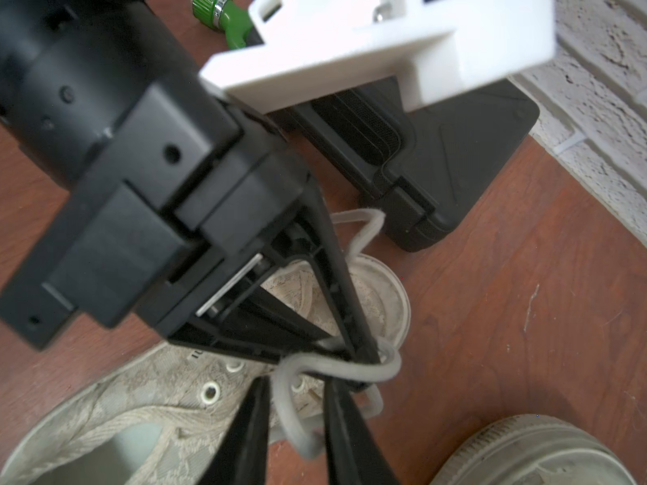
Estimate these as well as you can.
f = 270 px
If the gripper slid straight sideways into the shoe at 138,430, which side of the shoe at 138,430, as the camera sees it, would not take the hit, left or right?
left
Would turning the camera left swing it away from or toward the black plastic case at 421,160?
away from
